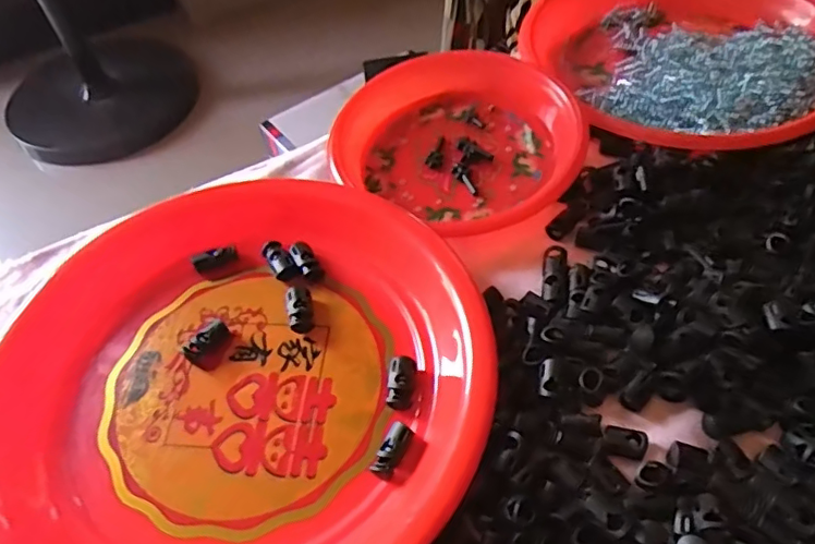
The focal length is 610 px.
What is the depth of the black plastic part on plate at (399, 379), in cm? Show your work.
Endpoints: (403, 355), (398, 410)
Real size ≈ 2.8 cm
Apparent size = √((403 − 398)² + (410 − 355)²) = 55 px
Distance from the camera = focal length × real size ÷ apparent size = 610 × 2.8 ÷ 55 = 31.1 cm
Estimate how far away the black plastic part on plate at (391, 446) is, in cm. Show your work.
Endpoints: (405, 424), (378, 476)
Real size ≈ 2.8 cm
Apparent size = √((405 − 378)² + (476 − 424)²) = 59 px
Distance from the camera = focal length × real size ÷ apparent size = 610 × 2.8 ÷ 59 = 28.9 cm
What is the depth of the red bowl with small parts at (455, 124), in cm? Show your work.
Endpoints: (327, 144), (588, 144)
Real size ≈ 17.4 cm
Apparent size = 588 − 327 = 261 px
Distance from the camera = focal length × real size ÷ apparent size = 610 × 17.4 ÷ 261 = 40.7 cm
